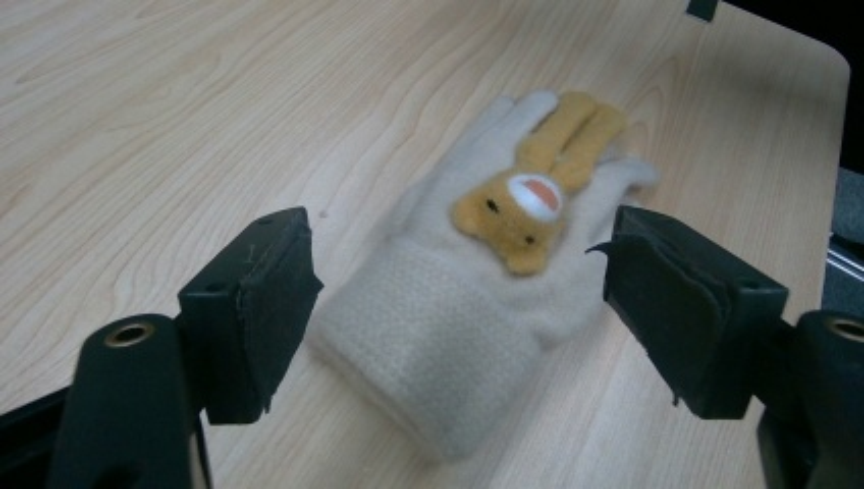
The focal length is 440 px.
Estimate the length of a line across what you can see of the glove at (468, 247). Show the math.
True span: about 9.3 cm
Edge pixels: (405, 192), (570, 335)
Span in the image = sqrt((570 - 405)^2 + (335 - 192)^2) = 218 px
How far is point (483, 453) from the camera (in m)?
0.172
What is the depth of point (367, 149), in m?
0.239
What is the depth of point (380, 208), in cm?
22.2
